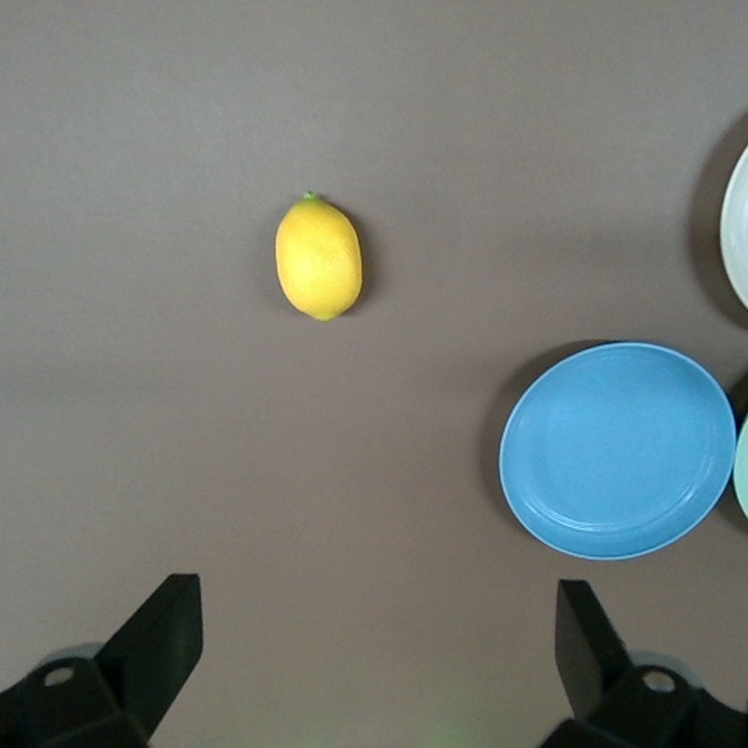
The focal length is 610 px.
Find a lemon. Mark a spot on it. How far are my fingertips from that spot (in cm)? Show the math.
Where the fingertips would meet: pixel (379, 609), depth ≈ 16.4 cm
Lemon: pixel (317, 250), depth ≈ 42.4 cm
Ahead = object depth - fingertip depth = 42.4 - 16.4 = 26.0 cm
Right of the fingertips ≈ -6.0 cm
Down from the fingertips ≈ -15.4 cm
Total distance = sqrt(ahead^2 + right^2 + down^2) = sqrt(26.0^2 + (-6.0)^2 + (-15.4)^2) = 30.8 cm
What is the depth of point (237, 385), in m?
0.514
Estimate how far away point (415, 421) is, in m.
0.523
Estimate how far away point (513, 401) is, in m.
0.516
